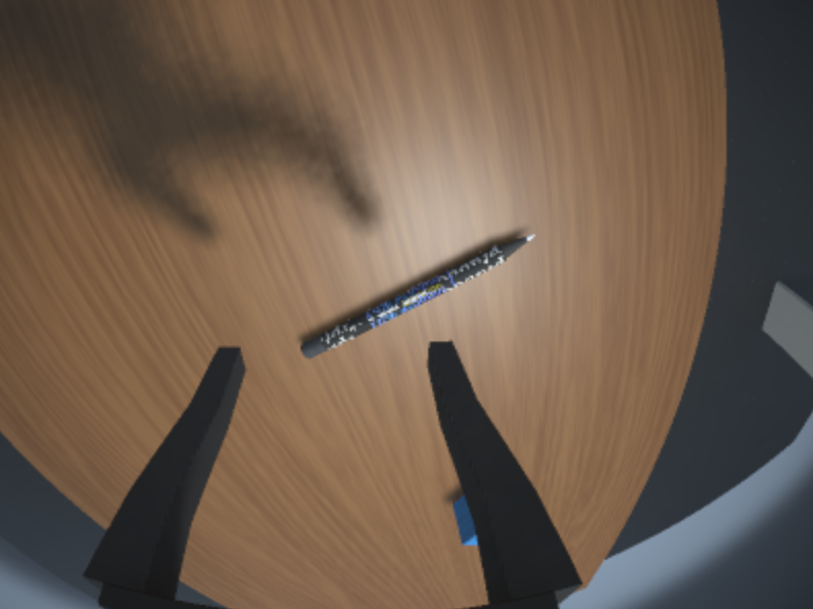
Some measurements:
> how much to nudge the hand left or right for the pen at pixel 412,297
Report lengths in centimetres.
Right 3.5 centimetres
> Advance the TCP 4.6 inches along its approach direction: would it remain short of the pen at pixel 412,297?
No
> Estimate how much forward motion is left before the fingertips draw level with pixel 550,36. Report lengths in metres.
0.070 metres
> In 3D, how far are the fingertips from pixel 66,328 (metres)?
0.181 metres
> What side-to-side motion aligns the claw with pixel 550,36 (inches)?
Right 3.7 inches
